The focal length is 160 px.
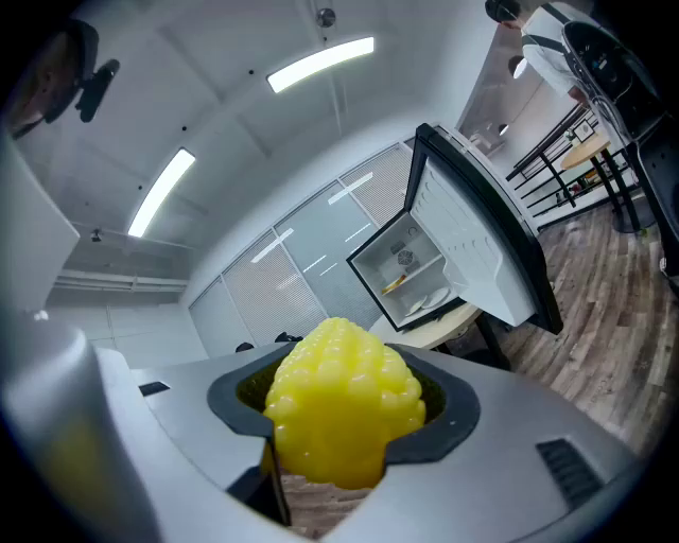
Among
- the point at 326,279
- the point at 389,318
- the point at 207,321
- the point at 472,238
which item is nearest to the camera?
the point at 472,238

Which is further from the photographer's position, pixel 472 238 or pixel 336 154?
pixel 336 154

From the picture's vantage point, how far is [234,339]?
6.564 feet

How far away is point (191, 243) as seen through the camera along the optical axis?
231.6cm

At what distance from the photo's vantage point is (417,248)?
0.822 meters

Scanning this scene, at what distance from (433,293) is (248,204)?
102.85 inches

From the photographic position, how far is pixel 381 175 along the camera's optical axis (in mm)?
1917

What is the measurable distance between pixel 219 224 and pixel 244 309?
1.484 m

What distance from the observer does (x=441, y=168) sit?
23.2 cm

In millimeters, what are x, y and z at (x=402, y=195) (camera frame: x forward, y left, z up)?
(1845, -779, 916)

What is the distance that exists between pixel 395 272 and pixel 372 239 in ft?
0.966

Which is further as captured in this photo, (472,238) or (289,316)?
(289,316)

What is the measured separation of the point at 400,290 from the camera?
3.008ft

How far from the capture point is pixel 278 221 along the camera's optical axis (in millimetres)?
2036

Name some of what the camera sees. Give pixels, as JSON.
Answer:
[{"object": "corn", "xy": [342, 402]}]

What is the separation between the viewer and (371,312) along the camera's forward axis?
1.743 meters

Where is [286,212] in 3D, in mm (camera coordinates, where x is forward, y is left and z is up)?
(2028, 721, 749)

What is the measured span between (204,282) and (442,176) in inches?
125.13
